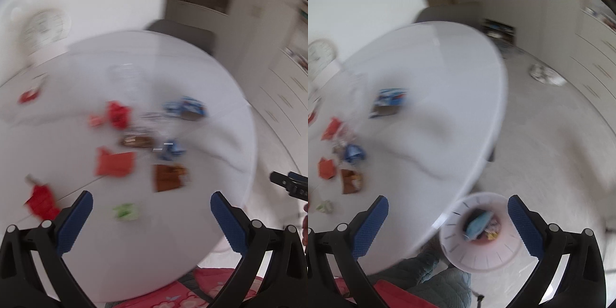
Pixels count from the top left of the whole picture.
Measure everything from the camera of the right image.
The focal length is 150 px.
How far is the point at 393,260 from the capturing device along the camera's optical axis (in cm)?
16.3

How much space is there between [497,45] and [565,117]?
1.360 meters

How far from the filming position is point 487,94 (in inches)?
10.21

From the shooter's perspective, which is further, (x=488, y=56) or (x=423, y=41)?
(x=423, y=41)

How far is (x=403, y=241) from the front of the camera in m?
0.176

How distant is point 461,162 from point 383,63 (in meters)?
0.463

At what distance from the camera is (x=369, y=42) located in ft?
1.818

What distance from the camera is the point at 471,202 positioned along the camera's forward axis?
46.9 centimetres

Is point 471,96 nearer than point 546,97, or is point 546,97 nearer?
point 471,96

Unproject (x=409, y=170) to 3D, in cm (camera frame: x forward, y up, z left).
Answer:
(21.9, -2.6, 8.2)

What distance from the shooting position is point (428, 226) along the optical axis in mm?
183

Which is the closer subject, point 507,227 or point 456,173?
point 456,173

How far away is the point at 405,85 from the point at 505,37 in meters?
2.097

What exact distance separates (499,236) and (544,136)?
32.07 inches

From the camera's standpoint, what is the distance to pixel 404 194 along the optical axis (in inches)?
8.05

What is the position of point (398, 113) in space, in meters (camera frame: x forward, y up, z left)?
(0.270, 0.084, 0.129)

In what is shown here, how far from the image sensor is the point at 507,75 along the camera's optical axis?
1289 millimetres
